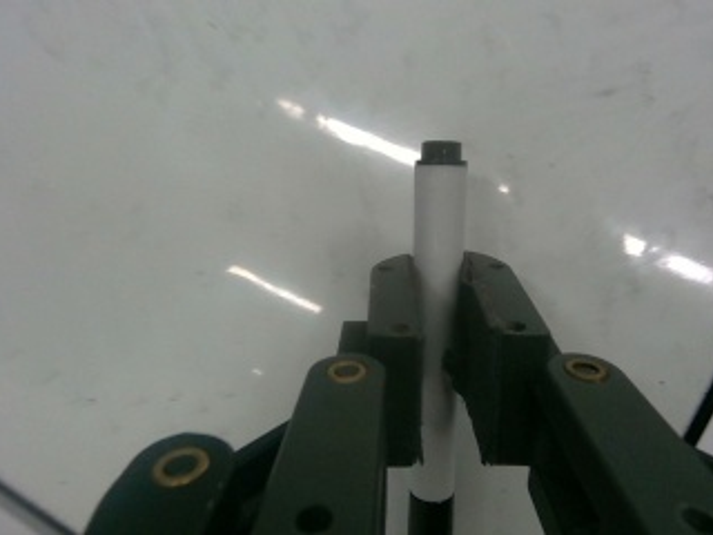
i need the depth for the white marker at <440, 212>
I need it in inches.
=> I'd say 3.6 inches.
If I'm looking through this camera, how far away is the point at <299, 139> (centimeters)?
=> It's 13.0 centimeters away.
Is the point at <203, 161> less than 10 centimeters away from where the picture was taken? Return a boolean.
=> False
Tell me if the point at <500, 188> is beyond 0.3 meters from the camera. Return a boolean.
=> False
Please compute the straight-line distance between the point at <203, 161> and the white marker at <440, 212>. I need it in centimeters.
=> Approximately 7.7 centimeters.
